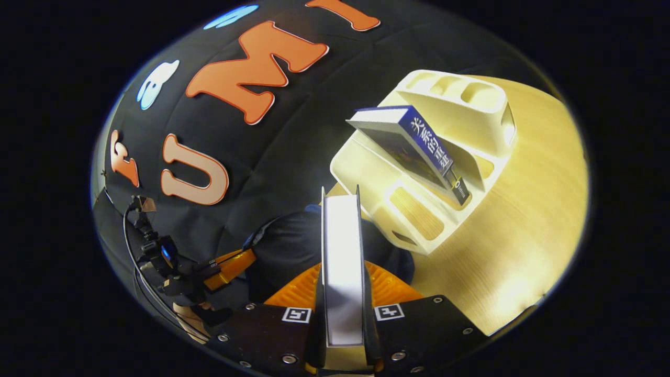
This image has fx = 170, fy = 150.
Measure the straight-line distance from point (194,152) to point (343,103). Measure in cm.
around 51.5 cm

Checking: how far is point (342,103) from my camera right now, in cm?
around 46.8 cm

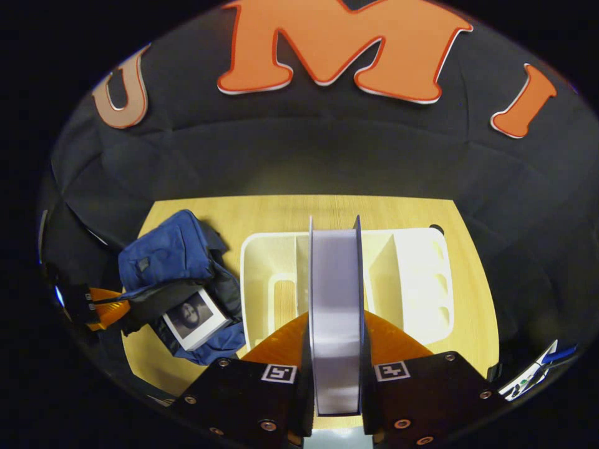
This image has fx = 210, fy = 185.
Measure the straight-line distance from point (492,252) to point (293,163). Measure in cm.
around 98.2 cm

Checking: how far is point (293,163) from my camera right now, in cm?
around 44.4 cm

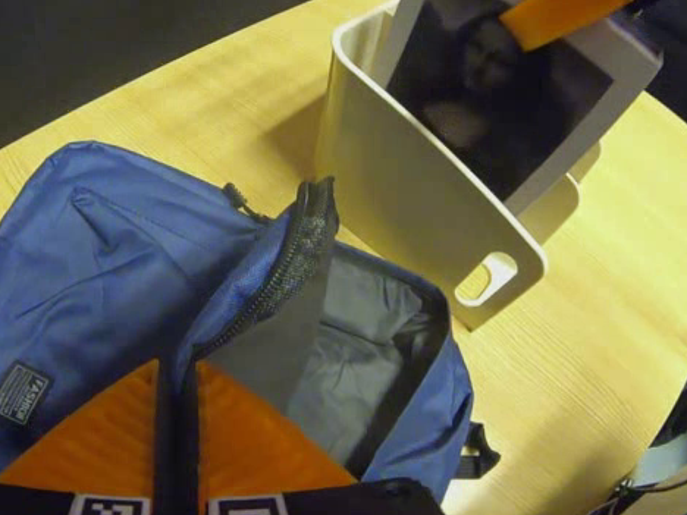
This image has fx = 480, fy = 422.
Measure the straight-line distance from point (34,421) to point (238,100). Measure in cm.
around 42.7 cm

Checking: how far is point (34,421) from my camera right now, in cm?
around 22.6 cm

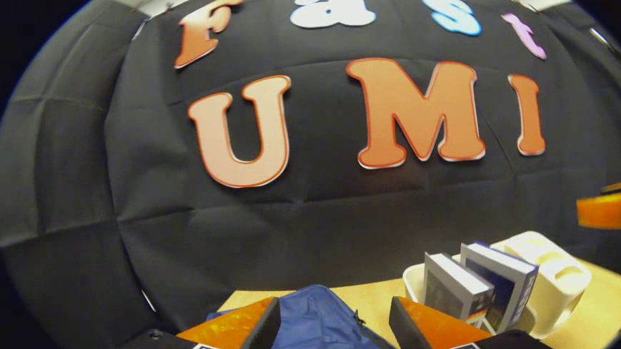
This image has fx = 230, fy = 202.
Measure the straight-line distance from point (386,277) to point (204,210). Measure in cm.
around 59.1 cm

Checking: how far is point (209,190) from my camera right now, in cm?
around 59.7 cm

